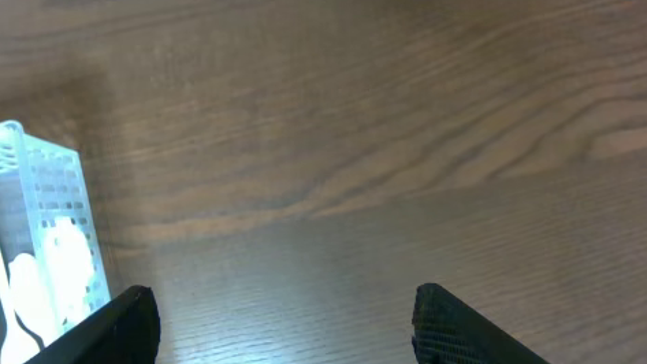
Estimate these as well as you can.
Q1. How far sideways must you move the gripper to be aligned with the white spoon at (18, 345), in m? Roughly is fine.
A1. left 0.22

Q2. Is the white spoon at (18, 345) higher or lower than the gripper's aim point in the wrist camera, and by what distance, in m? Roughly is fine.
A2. down 0.23

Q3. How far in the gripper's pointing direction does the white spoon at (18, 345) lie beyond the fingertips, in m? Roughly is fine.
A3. 0.20

